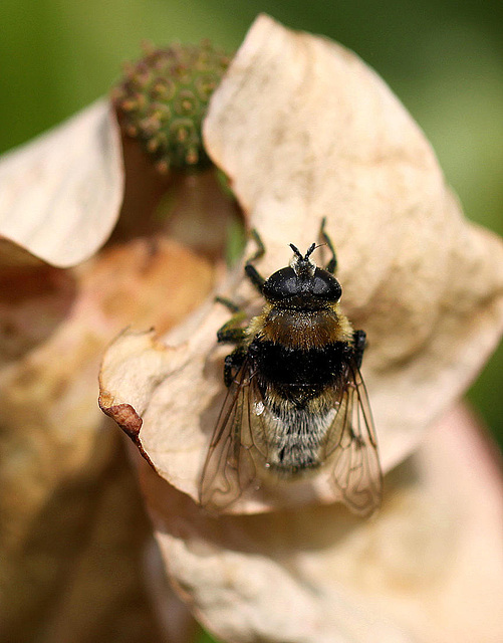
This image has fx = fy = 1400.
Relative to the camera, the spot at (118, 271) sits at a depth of 0.090 meters.
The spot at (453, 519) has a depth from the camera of 0.099 meters.
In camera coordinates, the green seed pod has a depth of 0.087 meters.
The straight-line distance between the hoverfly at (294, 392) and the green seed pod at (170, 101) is 0.020 meters.
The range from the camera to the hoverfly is 0.082 meters.
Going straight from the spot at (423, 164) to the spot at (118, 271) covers 0.020 meters.
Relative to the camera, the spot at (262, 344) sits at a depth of 0.082 meters.
